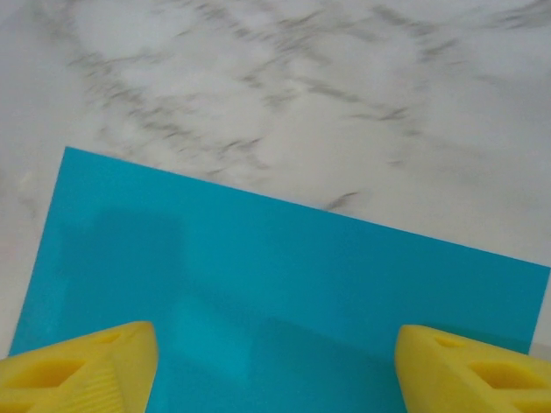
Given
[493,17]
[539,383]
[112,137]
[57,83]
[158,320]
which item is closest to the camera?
[539,383]

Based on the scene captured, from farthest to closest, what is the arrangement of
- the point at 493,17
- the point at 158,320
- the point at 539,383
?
the point at 158,320 > the point at 493,17 > the point at 539,383

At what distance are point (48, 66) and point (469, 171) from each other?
20.7 cm

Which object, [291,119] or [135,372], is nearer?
[135,372]

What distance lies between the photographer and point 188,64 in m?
0.140

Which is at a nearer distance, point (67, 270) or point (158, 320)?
point (158, 320)

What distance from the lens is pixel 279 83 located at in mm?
121

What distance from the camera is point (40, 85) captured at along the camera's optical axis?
184 mm

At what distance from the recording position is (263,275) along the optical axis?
11.4cm

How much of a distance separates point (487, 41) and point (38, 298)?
8.07 inches

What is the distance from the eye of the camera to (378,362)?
0.095 m

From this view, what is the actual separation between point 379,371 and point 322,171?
61 mm

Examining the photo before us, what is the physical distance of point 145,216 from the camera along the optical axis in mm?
139

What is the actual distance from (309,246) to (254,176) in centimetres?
3.2

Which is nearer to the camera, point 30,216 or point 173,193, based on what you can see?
point 173,193

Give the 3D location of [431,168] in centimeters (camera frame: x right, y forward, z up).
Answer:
(4.4, 9.7, 1.1)

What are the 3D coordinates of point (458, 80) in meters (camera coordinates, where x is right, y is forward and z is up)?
(0.052, 0.097, 0.036)

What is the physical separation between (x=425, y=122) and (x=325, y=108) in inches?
1.23

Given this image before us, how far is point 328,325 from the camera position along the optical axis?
0.102m

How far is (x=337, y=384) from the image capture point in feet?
0.325

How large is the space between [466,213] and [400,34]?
5.8 cm

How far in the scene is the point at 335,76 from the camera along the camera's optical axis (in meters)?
0.113

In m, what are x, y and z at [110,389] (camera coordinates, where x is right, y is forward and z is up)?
(-0.034, 0.070, -0.038)
